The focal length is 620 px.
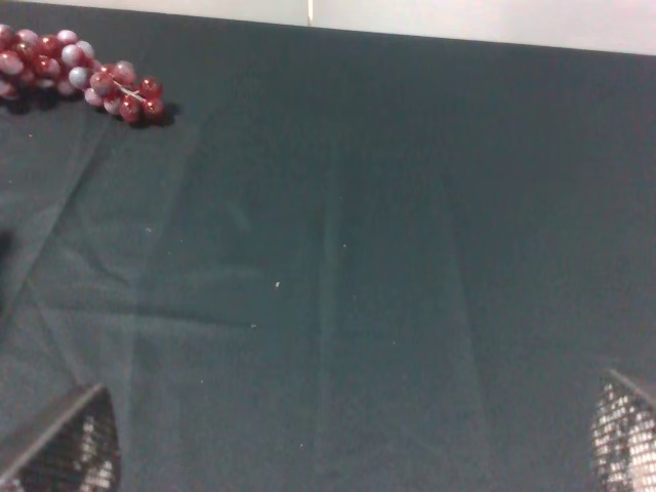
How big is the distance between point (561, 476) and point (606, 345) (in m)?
0.095

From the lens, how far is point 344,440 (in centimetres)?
35.2

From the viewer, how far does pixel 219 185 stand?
0.480 metres

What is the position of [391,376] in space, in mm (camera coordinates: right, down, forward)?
(40, 78, 378)

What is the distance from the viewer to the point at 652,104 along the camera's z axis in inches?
21.80

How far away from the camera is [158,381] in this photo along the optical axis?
14.68 inches

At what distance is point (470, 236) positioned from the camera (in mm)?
451

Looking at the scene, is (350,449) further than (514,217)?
No

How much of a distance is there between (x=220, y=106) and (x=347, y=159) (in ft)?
0.417

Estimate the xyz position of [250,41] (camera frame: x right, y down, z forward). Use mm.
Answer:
(-73, -202, 603)

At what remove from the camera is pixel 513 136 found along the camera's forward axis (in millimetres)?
521

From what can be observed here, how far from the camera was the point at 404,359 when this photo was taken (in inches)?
15.17

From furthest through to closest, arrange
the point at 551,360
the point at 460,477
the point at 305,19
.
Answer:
the point at 305,19
the point at 551,360
the point at 460,477

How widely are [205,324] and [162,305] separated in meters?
0.033

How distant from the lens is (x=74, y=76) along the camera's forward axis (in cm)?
51.6

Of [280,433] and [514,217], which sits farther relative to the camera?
[514,217]

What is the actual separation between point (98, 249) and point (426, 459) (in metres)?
0.262

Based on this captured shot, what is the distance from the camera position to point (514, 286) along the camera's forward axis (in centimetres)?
42.3

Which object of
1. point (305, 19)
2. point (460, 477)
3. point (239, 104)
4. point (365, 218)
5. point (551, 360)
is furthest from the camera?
point (305, 19)

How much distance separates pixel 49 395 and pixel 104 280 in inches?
3.33

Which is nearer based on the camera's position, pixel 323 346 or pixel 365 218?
pixel 323 346

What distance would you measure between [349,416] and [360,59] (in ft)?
1.177

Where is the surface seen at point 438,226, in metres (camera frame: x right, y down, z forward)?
(0.083, -0.017, 0.457)
